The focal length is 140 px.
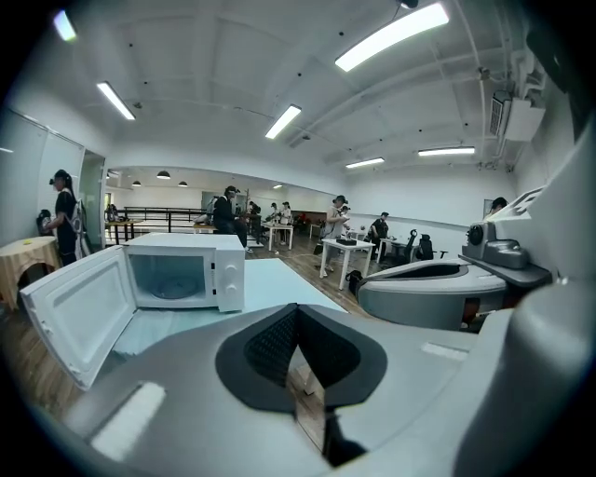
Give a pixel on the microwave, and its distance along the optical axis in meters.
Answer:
(182, 270), 0.550 meters

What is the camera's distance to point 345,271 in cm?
213.2

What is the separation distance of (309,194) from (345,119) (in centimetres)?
336.9

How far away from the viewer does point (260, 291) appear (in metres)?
0.652

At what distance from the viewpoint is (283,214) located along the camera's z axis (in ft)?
15.828

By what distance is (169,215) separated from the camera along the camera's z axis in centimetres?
285.7

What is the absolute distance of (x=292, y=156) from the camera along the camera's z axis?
4152 mm

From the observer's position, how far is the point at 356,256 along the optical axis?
382.4 cm

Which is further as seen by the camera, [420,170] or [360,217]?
[360,217]

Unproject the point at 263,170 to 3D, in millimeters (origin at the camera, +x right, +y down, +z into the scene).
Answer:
(-958, -1890, 3824)

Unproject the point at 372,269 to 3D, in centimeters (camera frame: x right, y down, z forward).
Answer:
(179.5, 80.3, 303.9)

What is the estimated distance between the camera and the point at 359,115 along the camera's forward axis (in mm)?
2274

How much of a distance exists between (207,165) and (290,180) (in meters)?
2.437

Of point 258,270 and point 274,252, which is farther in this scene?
point 274,252

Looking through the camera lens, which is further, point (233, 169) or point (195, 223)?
point (233, 169)

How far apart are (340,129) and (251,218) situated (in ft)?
11.953

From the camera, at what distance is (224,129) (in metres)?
2.964

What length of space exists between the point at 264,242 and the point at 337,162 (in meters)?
3.851
